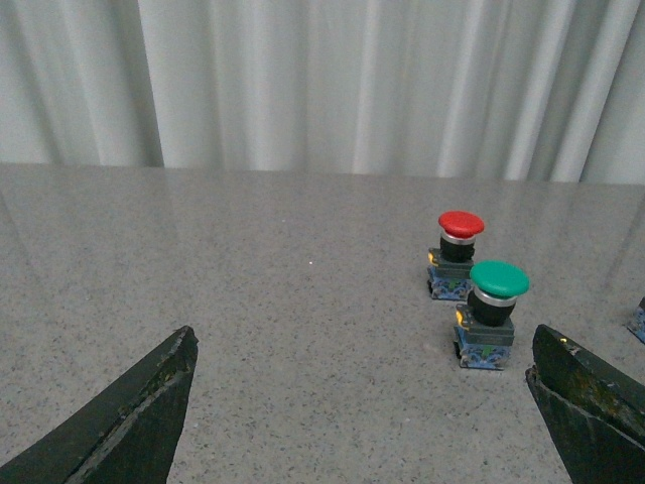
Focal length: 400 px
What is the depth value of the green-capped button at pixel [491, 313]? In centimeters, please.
27.4 centimeters
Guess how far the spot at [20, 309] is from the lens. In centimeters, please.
34.7 centimeters
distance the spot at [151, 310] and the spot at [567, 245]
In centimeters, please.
46.2 centimeters
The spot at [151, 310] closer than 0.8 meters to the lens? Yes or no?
yes
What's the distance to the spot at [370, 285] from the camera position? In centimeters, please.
39.0 centimeters
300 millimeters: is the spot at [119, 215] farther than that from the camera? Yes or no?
yes
